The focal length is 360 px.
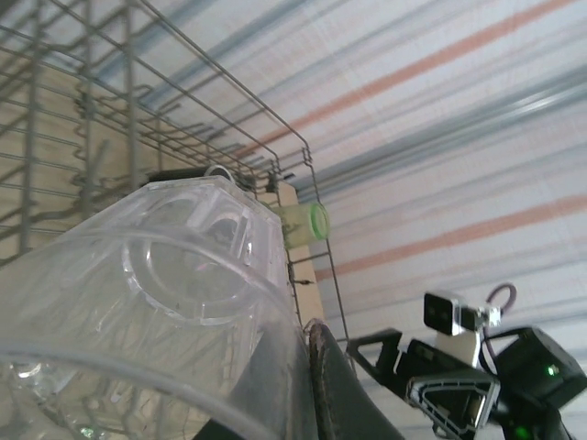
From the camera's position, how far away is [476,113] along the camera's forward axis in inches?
33.39

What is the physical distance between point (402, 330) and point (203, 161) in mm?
626

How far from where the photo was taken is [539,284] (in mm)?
775

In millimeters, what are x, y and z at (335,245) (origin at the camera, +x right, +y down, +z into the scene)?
(127, 77, 1003)

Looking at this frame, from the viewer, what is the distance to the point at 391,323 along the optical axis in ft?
2.957

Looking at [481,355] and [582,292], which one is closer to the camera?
[481,355]

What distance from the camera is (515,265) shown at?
80.1cm

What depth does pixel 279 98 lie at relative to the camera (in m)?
0.660

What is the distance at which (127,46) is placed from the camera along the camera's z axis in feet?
1.550

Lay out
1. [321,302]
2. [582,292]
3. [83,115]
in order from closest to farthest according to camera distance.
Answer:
1. [83,115]
2. [582,292]
3. [321,302]

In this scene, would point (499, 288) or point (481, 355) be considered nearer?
point (481, 355)

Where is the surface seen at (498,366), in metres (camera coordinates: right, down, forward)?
(0.233, 0.166, 0.394)

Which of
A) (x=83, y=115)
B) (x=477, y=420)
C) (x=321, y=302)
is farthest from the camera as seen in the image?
(x=321, y=302)

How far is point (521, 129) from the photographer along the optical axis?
0.839 m

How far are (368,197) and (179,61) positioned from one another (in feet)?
2.031

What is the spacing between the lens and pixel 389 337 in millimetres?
424

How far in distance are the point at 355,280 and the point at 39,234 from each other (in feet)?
2.491

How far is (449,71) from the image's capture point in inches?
27.02

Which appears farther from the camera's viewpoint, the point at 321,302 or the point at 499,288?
the point at 321,302

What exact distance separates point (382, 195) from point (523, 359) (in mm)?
624

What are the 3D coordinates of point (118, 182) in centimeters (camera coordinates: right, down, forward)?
(-21.4, -4.4, 44.5)

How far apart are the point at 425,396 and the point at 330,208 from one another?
0.737 m

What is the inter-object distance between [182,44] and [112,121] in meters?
0.144
